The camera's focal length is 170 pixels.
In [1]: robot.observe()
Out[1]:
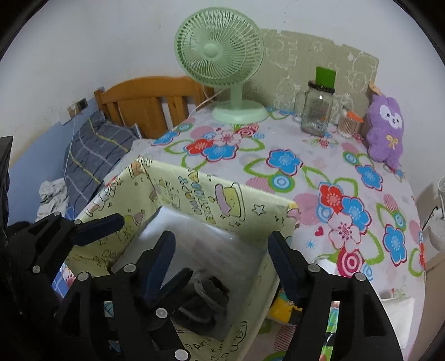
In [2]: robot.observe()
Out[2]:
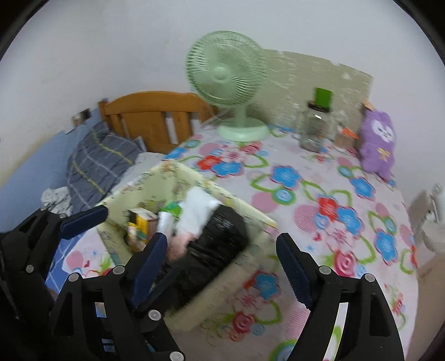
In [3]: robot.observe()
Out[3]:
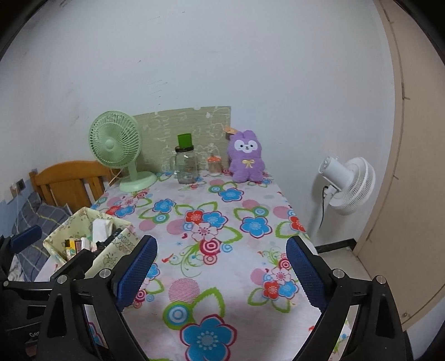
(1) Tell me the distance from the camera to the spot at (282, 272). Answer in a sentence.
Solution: Seen from the camera, the spot at (282, 272) lies at a depth of 29.0 centimeters.
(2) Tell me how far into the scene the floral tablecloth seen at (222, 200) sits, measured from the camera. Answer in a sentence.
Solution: The image puts the floral tablecloth seen at (222, 200) at a depth of 53.8 centimeters.
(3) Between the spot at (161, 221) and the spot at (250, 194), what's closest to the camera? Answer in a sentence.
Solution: Between the spot at (250, 194) and the spot at (161, 221), the nearer to the camera turns out to be the spot at (161, 221).
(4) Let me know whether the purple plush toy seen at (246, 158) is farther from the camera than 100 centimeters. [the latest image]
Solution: nope
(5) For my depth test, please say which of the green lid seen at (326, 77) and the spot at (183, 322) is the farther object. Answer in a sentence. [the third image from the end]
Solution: Depth comparison of the green lid seen at (326, 77) and the spot at (183, 322): the farther is the green lid seen at (326, 77).
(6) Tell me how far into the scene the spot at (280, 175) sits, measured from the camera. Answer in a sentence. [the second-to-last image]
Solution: The camera is separated from the spot at (280, 175) by 37.3 centimeters.
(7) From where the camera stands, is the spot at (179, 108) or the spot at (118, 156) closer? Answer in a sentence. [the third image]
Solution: Weighing the spot at (179, 108) against the spot at (118, 156) for camera distance, the nearer is the spot at (118, 156).
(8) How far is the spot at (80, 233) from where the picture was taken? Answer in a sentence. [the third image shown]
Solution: The spot at (80, 233) sits 31.6 centimeters from the camera.
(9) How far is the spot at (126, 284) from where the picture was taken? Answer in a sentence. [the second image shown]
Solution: In camera coordinates, the spot at (126, 284) has a depth of 6.5 centimeters.
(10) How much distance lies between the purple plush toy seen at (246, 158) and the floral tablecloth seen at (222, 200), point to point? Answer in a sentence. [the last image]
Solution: As the crow flies, the purple plush toy seen at (246, 158) to the floral tablecloth seen at (222, 200) is 19.5 centimeters.
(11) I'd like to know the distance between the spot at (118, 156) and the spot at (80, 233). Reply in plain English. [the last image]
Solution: Straight-line distance, the spot at (118, 156) to the spot at (80, 233): 29.9 centimeters.
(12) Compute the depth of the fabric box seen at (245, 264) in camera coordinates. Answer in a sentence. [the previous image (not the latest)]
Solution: The camera is separated from the fabric box seen at (245, 264) by 14.5 centimeters.
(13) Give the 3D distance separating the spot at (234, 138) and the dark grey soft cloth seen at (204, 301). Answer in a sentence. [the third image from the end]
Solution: The distance of the spot at (234, 138) from the dark grey soft cloth seen at (204, 301) is about 34.8 centimeters.
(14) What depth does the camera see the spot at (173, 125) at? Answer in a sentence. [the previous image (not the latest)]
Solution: The image puts the spot at (173, 125) at a depth of 77.0 centimeters.
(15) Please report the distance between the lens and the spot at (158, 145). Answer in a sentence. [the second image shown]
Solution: The camera is separated from the spot at (158, 145) by 91.3 centimeters.
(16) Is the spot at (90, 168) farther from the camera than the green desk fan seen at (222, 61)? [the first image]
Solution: yep
